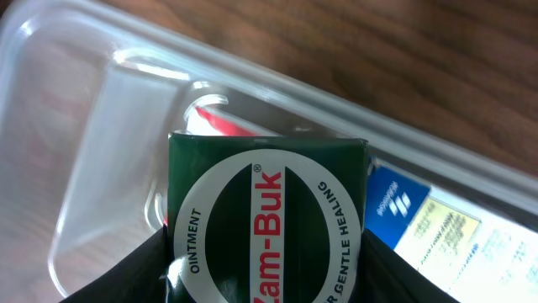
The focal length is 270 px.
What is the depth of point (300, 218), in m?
0.08
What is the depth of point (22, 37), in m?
0.19
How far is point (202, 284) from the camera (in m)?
0.08
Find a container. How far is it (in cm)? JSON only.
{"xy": [111, 82], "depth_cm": 18.3}
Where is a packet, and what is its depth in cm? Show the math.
Location: (267, 193)
Opposite edges: (168, 218), (363, 223)
Size in pixels = √((363 - 168)² + (223 - 218)²) = 195 px
Real size ≈ 5.6 cm
Depth = focal length · real size / size in pixels = 270 · 5.6 / 195 = 7.8 cm
